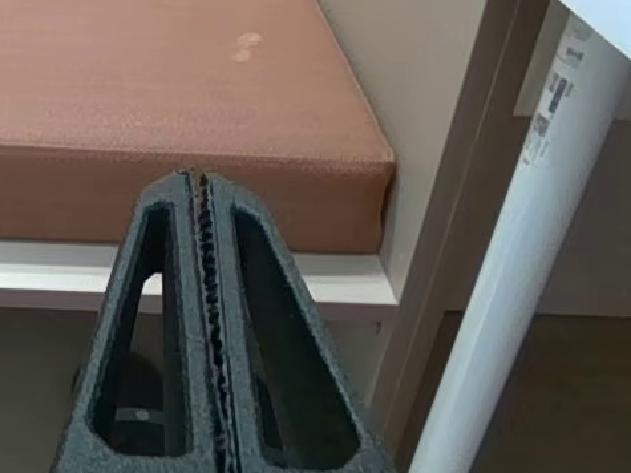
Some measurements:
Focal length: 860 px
Input: How distant is the surface at [514, 452] from the surface at [601, 229]? Answer in a sentence.
Output: The surface at [601, 229] and the surface at [514, 452] are 39.0 centimetres apart.
Input: From where this photo was taken, how far away is the surface at [601, 229]? Answer in a sentence.
Output: Looking through the camera, the surface at [601, 229] is about 133.2 centimetres away.
Input: need distance the surface at [500, 77] to the surface at [396, 180]
Answer in a sentence.
Output: The direct distance between the surface at [500, 77] and the surface at [396, 180] works out to 12.4 centimetres.
